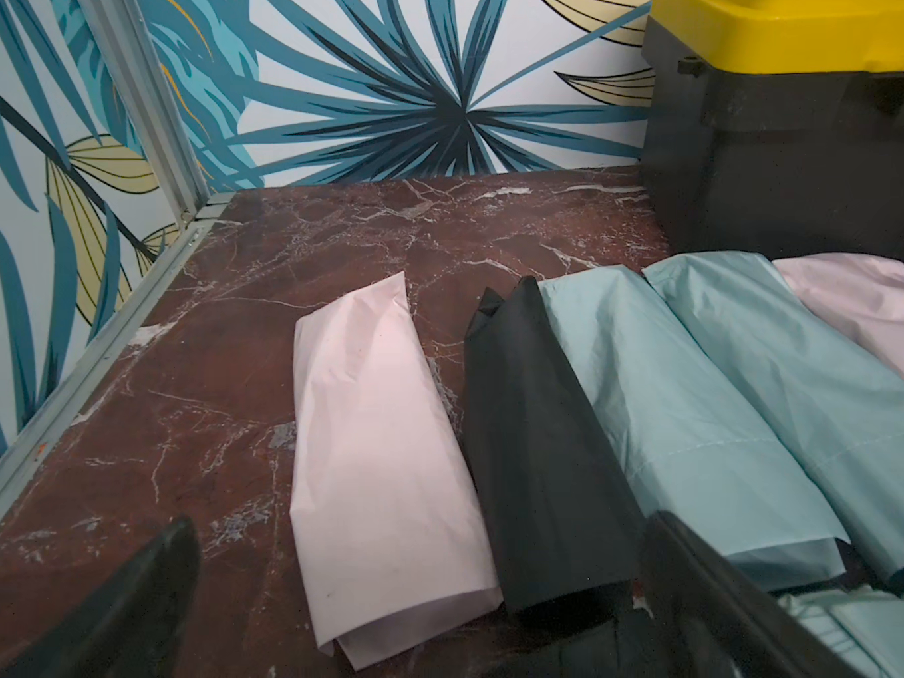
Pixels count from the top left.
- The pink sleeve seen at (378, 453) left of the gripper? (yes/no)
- Yes
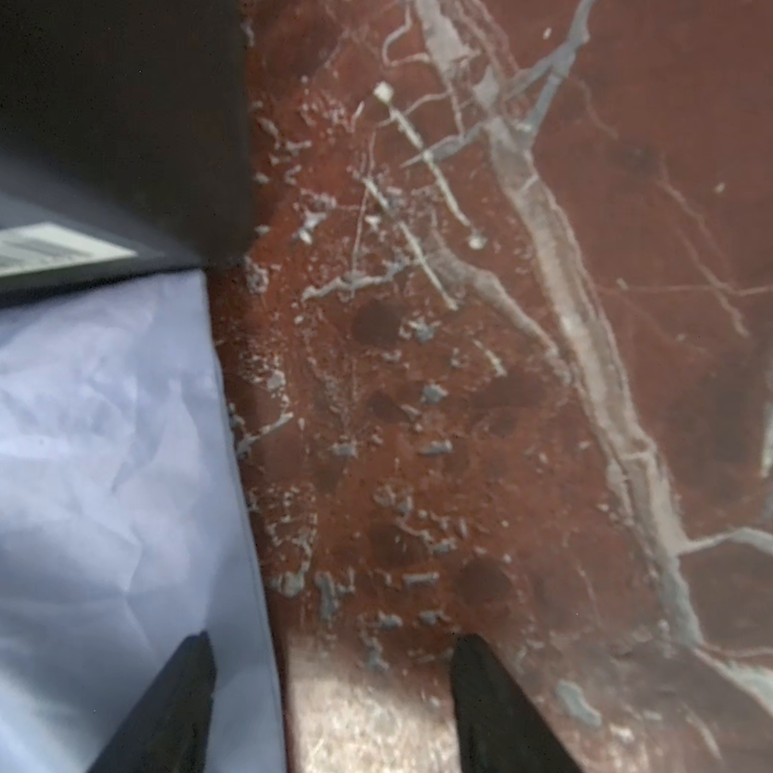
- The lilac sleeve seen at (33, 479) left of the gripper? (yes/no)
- Yes
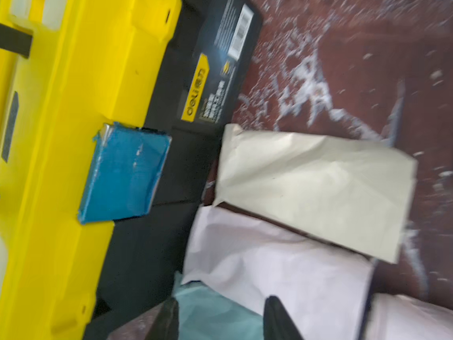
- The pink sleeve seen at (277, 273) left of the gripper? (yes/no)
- No
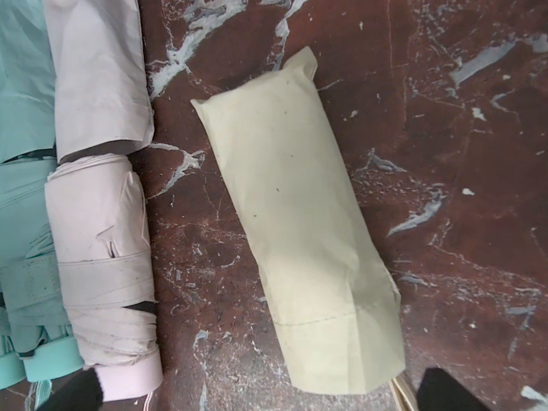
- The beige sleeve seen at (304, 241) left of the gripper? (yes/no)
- No
